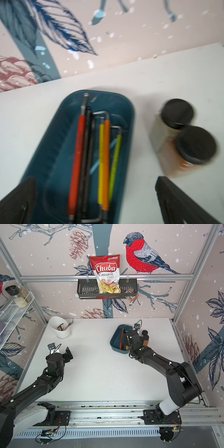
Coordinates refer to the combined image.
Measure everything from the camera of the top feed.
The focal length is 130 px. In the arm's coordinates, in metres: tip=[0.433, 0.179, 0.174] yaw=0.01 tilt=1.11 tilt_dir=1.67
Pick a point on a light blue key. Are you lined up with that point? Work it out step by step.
Light blue key: pixel (95, 167)
Where the gripper would land, going straight down: (110, 199)
Gap right in the picture ≈ -0.026 m
Gap up in the picture ≈ 0.050 m
Picture right, in the arm's axes = (cos(yaw), sin(yaw)) = (cos(0.01), sin(0.01)) = (1.000, 0.010)
Picture up, in the arm's axes = (-sin(yaw), cos(yaw)) = (-0.010, 1.000)
Move = gap right × picture right + gap up × picture up = -0.026 × (1.000, 0.010) + 0.050 × (-0.010, 1.000) = (-0.026, 0.050) m
Target = tip + move = (0.433, 0.179) + (-0.026, 0.050) = (0.407, 0.229) m
Distance to move = √((-0.026)² + 0.050²) = 0.056 m
Lined up (within 0.02 m)? 0.056 ≥ 0.02, so no
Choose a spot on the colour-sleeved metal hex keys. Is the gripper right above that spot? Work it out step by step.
Colour-sleeved metal hex keys: pixel (77, 155)
Where the gripper would land, going straight down: (110, 199)
Gap right in the picture ≈ -0.058 m
Gap up in the picture ≈ 0.067 m
Picture right, in the arm's axes = (cos(yaw), sin(yaw)) = (cos(0.01), sin(0.01)) = (1.000, 0.010)
Picture up, in the arm's axes = (-sin(yaw), cos(yaw)) = (-0.010, 1.000)
Move = gap right × picture right + gap up × picture up = -0.058 × (1.000, 0.010) + 0.067 × (-0.010, 1.000) = (-0.059, 0.066) m
Target = tip + move = (0.433, 0.179) + (-0.059, 0.066) = (0.374, 0.245) m
Distance to move = √((-0.059)² + 0.066²) = 0.089 m
Lined up (within 0.02 m)? 0.089 ≥ 0.02, so no
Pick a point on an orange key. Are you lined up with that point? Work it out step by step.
Orange key: pixel (106, 164)
Where the gripper would land, going straight down: (110, 199)
Gap right in the picture ≈ -0.003 m
Gap up in the picture ≈ 0.051 m
Picture right, in the arm's axes = (cos(yaw), sin(yaw)) = (cos(0.01), sin(0.01)) = (1.000, 0.010)
Picture up, in the arm's axes = (-sin(yaw), cos(yaw)) = (-0.010, 1.000)
Move = gap right × picture right + gap up × picture up = -0.003 × (1.000, 0.010) + 0.051 × (-0.010, 1.000) = (-0.004, 0.051) m
Target = tip + move = (0.433, 0.179) + (-0.004, 0.051) = (0.429, 0.230) m
Distance to move = √((-0.004)² + 0.051²) = 0.051 m
Lined up (within 0.02 m)? 0.051 ≥ 0.02, so no
